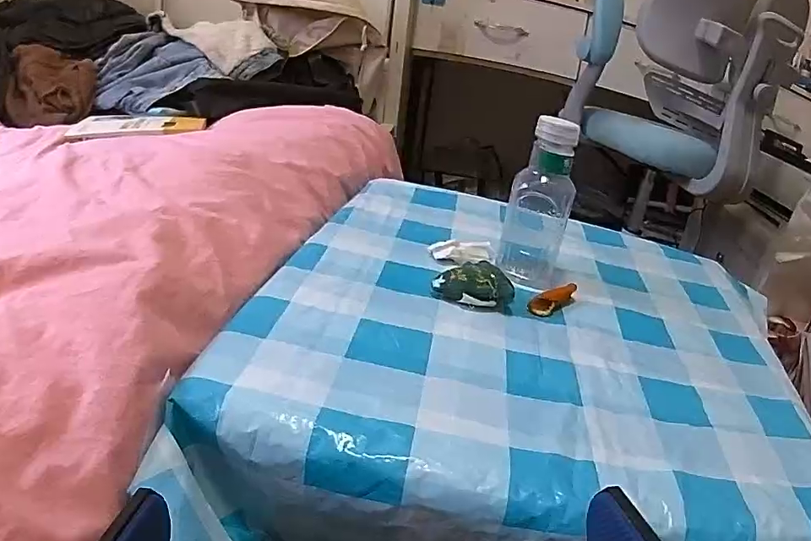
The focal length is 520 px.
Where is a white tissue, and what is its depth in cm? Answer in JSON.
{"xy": [459, 248], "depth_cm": 49.6}
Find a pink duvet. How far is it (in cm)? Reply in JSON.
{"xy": [41, 305], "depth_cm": 31.1}
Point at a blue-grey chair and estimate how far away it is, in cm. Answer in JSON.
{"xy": [691, 77], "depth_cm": 72.6}
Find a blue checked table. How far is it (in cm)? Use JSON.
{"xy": [463, 407], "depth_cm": 32.3}
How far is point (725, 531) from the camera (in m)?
0.246
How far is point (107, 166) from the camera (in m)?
0.514
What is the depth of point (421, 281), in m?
0.461
